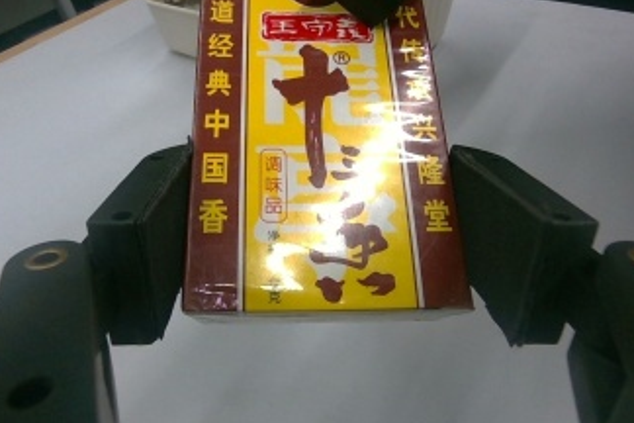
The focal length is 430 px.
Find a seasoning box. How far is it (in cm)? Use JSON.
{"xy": [323, 235], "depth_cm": 8.1}
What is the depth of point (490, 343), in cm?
17.3
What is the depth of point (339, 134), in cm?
8.8
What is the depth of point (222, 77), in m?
0.091
